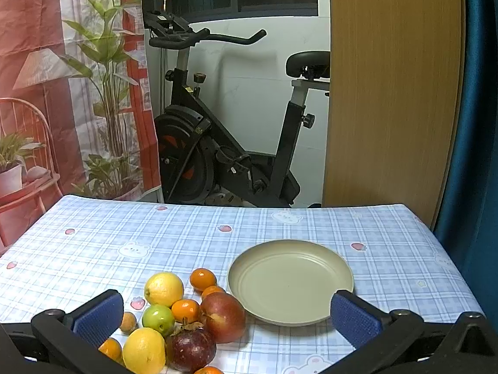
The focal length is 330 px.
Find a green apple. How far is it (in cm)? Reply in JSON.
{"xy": [157, 319], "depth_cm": 41.4}
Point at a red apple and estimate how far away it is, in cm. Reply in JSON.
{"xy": [226, 317], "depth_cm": 40.0}
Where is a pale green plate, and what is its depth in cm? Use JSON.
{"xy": [290, 281], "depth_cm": 51.3}
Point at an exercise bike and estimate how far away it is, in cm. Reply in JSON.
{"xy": [228, 152], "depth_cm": 129.3}
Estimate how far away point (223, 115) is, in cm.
166.3
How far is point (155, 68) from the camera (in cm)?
164.6
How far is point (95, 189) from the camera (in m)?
1.28
